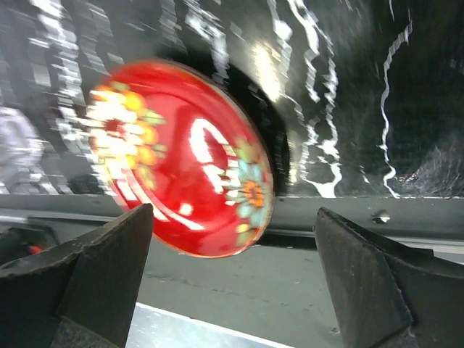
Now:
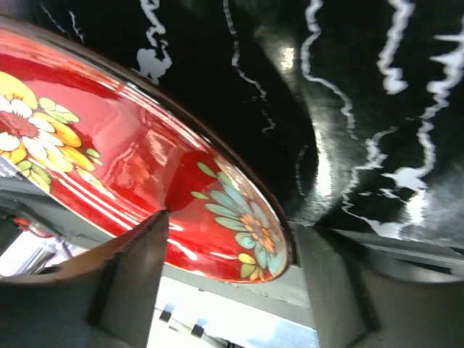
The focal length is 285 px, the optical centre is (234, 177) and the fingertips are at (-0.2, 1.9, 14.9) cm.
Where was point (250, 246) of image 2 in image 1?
[246, 215]
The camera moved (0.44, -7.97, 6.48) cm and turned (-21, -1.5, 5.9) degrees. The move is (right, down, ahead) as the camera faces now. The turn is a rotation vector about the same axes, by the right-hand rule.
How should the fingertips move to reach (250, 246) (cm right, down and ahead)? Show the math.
Match in image 1: (246, 215)
Lens distortion: small
Without the rotation = (246, 215) rotated by (21, 1.5, -5.9) degrees = (252, 107)
Parallax in y = 107 - 246 = -139 px
Pixels from centre = 107 - 177 = -70 px
Depth = (focal length * move down - pixels from centre * move ahead) / parallax = (285 * (-7.97) - (-70) * 6.48) / (-139) = (-2271.45 - (-453.6)) / (-139) = -1817.85 / (-139) = 13.1 cm
Right of the camera = (x - centre x) * depth / focal length = (250 - 234) * 13.1 / 285 = 0.7 cm
Down from the camera = (y - centre y) * depth / focal length = (246 - 177) * 13.1 / 285 = 3.2 cm
From the fingertips = (right, down, depth) - fingertips = (0.7, 3.2, 13.1) - (-0.2, 1.9, 14.9) = (0.9, 1.3, -1.8) cm
Between the fingers? yes
